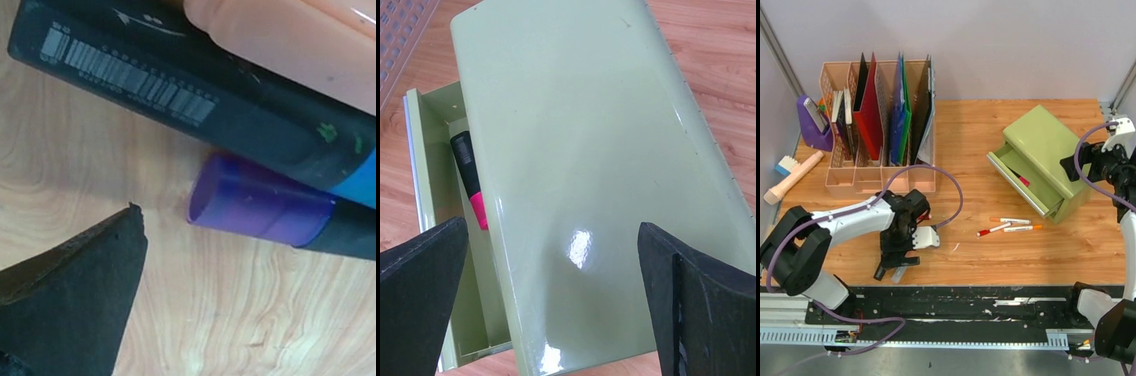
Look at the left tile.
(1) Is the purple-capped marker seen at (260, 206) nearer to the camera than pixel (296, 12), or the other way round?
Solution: When pixel (296, 12) and the purple-capped marker seen at (260, 206) are compared by distance to the camera, the closer is pixel (296, 12).
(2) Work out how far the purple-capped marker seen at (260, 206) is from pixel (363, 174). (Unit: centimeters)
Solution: The distance of the purple-capped marker seen at (260, 206) from pixel (363, 174) is about 2.9 cm.
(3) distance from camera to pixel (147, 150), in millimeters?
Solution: The distance from the camera to pixel (147, 150) is 141 mm.
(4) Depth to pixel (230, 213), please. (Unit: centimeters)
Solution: From the viewpoint of this photo, pixel (230, 213) is 13.3 cm away.
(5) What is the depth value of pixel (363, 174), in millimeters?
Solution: Pixel (363, 174) lies at roughly 113 mm from the camera.
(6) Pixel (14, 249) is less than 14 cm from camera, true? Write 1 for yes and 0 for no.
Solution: 0
